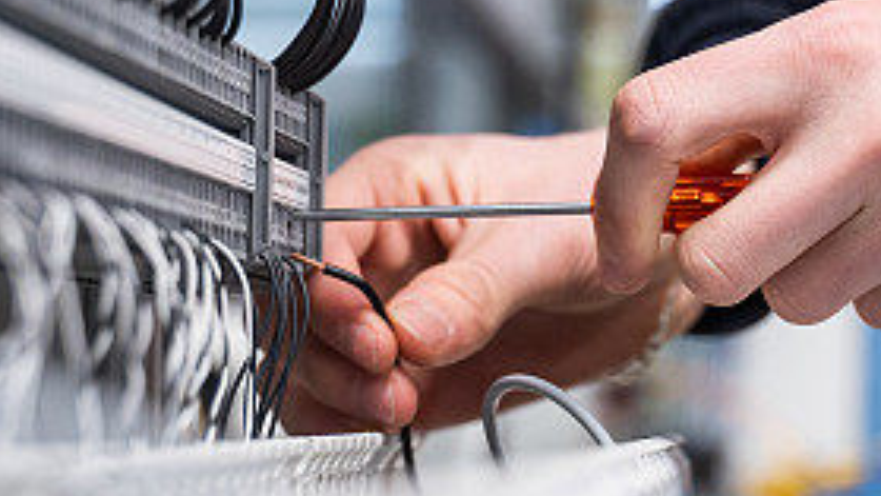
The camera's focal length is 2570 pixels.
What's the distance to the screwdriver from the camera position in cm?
79.4cm.
